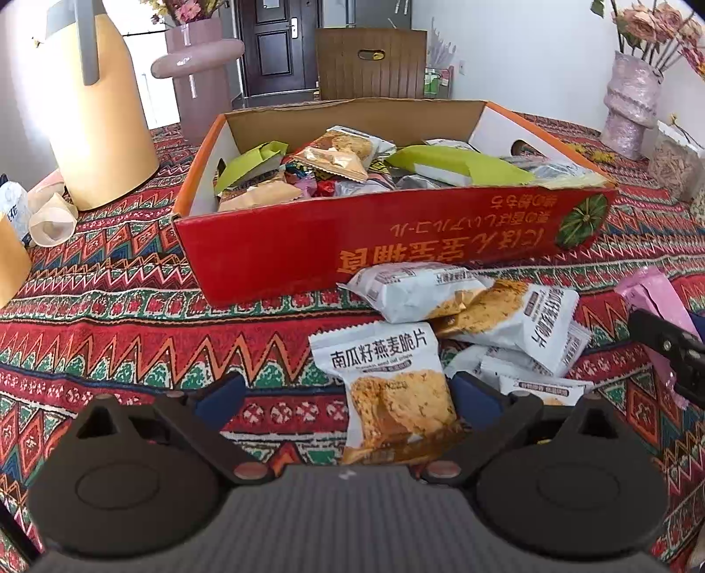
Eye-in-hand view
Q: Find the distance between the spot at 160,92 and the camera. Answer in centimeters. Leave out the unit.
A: 196.2
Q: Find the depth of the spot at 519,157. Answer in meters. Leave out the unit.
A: 0.247
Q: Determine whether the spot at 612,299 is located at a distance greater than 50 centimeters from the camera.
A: nope
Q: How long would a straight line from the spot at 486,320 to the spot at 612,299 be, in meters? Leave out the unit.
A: 0.148
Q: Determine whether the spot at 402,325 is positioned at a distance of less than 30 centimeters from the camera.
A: yep
